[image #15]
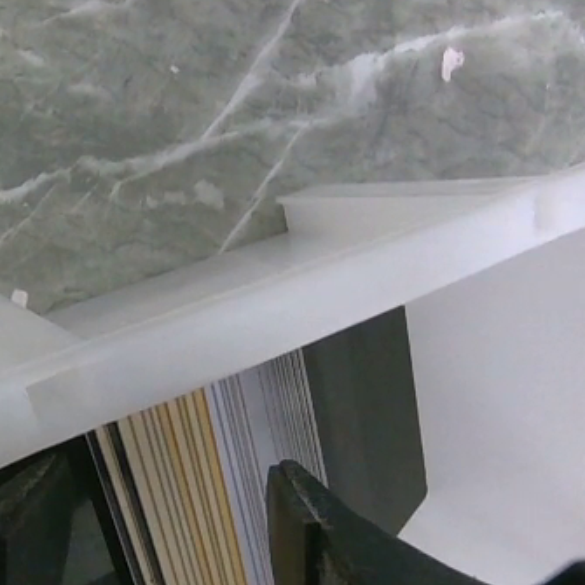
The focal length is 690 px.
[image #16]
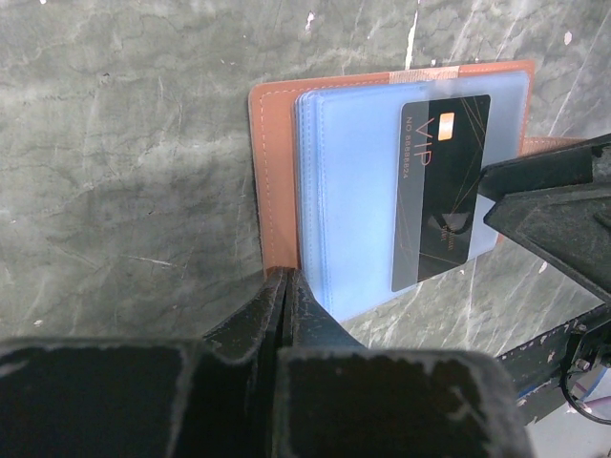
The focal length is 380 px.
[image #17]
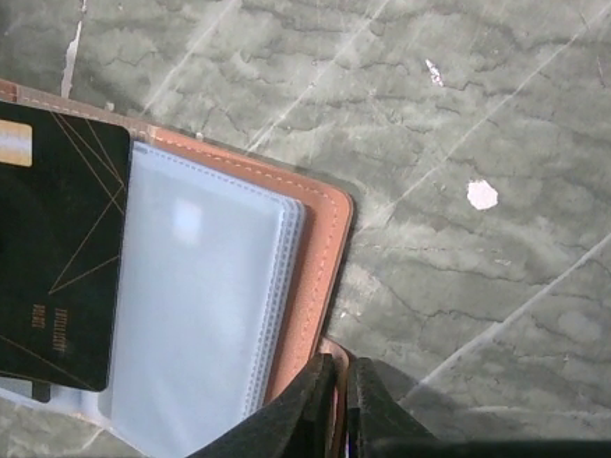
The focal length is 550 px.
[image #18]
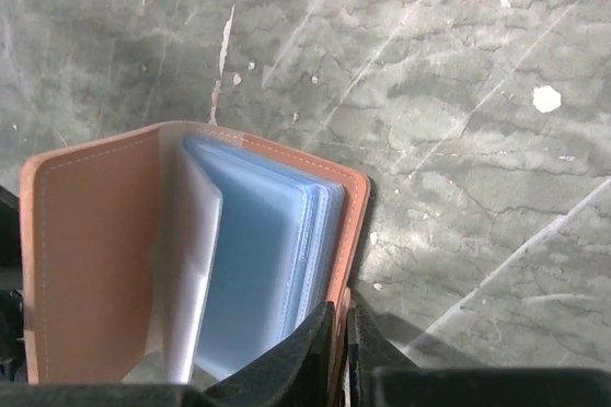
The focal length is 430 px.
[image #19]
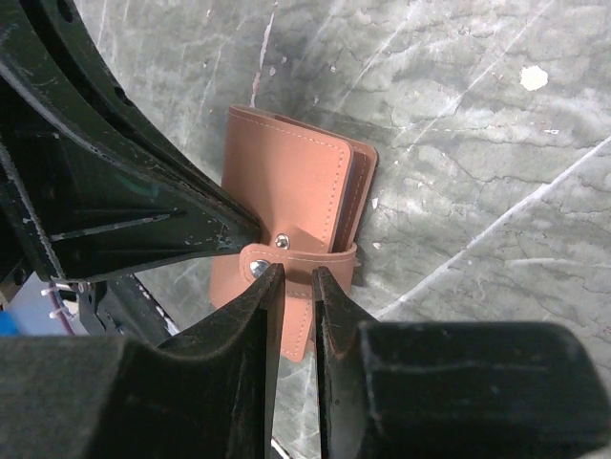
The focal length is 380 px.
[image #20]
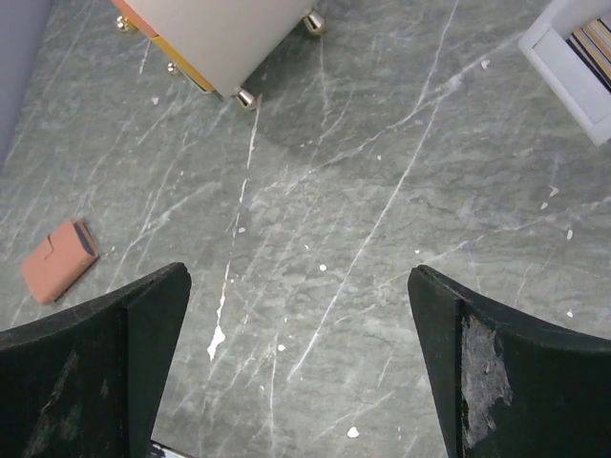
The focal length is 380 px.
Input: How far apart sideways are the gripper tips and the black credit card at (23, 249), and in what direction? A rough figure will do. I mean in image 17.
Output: left 91 mm
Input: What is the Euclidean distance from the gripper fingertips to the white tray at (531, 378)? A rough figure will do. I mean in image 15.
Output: roughly 93 mm
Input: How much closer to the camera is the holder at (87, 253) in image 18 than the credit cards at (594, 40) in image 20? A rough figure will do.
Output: 196 mm
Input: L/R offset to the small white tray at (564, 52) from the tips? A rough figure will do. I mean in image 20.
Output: right 217 mm
